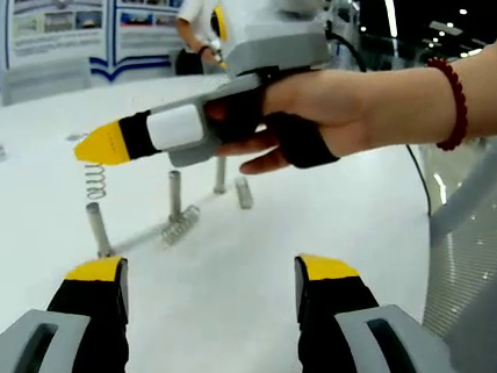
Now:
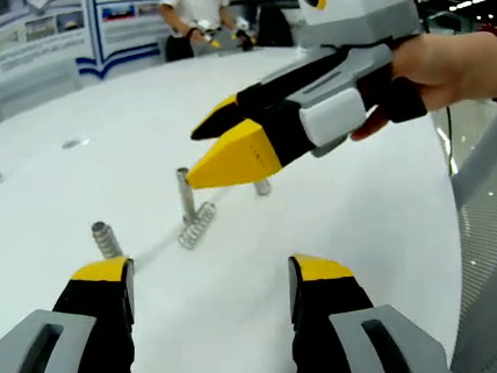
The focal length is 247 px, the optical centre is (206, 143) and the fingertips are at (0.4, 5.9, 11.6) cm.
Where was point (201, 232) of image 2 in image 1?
[184, 231]
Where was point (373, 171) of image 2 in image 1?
[350, 198]
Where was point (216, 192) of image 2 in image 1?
[202, 197]
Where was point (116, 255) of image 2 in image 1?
[105, 243]
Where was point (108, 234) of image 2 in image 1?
[99, 216]
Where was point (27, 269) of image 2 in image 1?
[18, 243]
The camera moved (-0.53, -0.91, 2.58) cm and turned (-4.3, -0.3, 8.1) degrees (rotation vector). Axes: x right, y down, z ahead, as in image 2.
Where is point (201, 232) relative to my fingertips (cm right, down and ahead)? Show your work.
Same point in image 1: (184, 231)
Lens distortion: small
Without the rotation = (184, 231) rotated by (4.3, 0.3, -8.1) degrees = (197, 213)
Shift in y = 213 − 232 = -19 px
Pixels from centre = 213 − 143 = 70 px
Depth = (focal length × move down − pixels from centre × move ahead) ÷ shift = (247 × (-0.91) − 70 × 2.58) ÷ (-19) = (-224.77 − 180.6) ÷ (-19) = -405.37 ÷ (-19) = 21.3 cm
Right of the camera ≈ -0.5 cm
Down from the camera ≈ 8.1 cm
Offset = (right, down, depth) − fingertips = (-0.5, 8.1, 21.3) − (0.4, 5.9, 11.6) = (-0.9, 2.2, 9.7) cm
Between the fingers? no
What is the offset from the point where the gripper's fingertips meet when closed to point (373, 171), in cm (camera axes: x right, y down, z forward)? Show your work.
Same point in image 1: (350, 198)
Lens distortion: too large to triangulate
Depth ≈ 26.3 cm
Right of the camera ≈ 21.4 cm
Down from the camera ≈ 3.6 cm
Offset = (right, down, depth) − fingertips = (21.4, 3.6, 26.3) − (0.4, 5.9, 11.6) = (21.0, -2.3, 14.7) cm
Between the fingers? no
